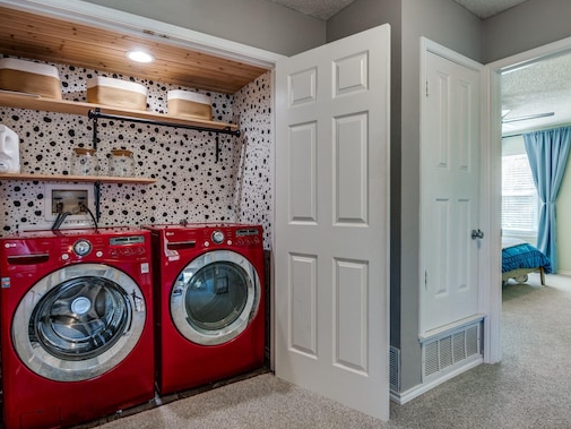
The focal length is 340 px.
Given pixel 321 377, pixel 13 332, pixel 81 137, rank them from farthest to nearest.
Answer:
1. pixel 81 137
2. pixel 321 377
3. pixel 13 332

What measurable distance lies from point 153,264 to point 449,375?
208cm

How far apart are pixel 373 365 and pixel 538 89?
4137 millimetres

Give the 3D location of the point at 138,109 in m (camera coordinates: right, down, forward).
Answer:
(-1.02, -0.74, 2.41)

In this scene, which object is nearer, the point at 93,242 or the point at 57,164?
the point at 93,242

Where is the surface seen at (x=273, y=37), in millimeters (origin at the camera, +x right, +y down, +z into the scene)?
(-81, -1205, 2313)

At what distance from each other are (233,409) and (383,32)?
2.23 m

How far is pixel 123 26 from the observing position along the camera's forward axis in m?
1.84

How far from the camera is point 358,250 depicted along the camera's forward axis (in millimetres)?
1885

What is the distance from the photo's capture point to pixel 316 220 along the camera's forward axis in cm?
207

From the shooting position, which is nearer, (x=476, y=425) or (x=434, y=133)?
(x=476, y=425)

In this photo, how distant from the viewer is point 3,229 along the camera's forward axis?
2232 millimetres

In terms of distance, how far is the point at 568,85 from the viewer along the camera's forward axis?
3898 mm

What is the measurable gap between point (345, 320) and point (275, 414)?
639 millimetres

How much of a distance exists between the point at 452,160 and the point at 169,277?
6.56 ft

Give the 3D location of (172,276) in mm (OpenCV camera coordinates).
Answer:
(-677, 372, 2087)

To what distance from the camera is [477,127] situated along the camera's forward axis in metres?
2.46

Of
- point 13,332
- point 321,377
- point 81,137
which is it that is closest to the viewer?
point 13,332

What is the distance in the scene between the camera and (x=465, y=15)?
2.37 metres

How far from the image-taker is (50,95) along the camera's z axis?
2128 mm

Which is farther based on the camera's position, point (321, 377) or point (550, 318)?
point (550, 318)

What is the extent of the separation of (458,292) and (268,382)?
143cm

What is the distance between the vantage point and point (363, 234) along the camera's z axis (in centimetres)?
186
